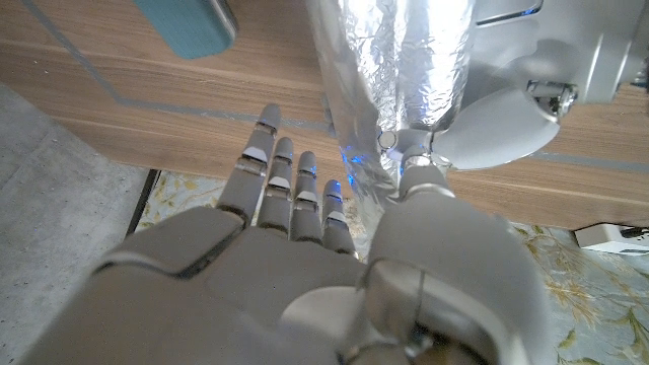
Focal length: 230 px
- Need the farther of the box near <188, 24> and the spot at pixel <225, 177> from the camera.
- Farther: the spot at pixel <225, 177>
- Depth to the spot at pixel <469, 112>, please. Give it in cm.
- Estimated at 14.8cm.
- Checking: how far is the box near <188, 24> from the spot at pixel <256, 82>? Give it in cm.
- 11.6cm or so.
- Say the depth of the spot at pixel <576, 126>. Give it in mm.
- Close to 334mm.
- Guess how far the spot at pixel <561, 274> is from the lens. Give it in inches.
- The depth is 21.3in.
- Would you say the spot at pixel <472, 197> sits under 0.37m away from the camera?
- no
